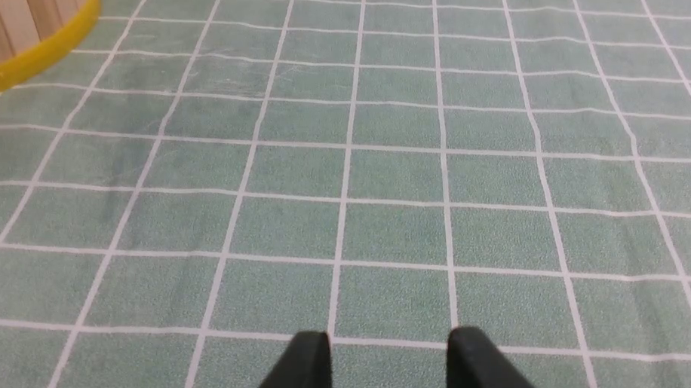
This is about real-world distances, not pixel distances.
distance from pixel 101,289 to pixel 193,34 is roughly 21.3 cm
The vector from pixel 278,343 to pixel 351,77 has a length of 19.4 cm.
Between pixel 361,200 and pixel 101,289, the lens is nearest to pixel 101,289.
